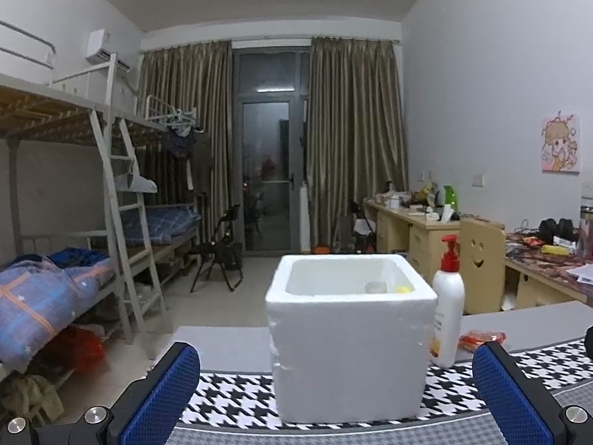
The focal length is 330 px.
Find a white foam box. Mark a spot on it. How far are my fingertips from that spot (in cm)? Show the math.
Where the fingertips would meet: pixel (334, 333), depth ≈ 13.1 cm
White foam box: pixel (352, 341), depth ≈ 32.0 cm
Forward = object depth - fingertip depth = 32.0 - 13.1 = 18.9 cm
Right of the fingertips ≈ 1.7 cm
Down from the fingertips ≈ 5.9 cm
Total distance = sqrt(forward^2 + right^2 + down^2) = sqrt(18.9^2 + 1.7^2 + 5.9^2) = 19.9 cm
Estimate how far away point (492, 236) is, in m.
1.165
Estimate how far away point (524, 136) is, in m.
1.671
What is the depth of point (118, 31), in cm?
256.6
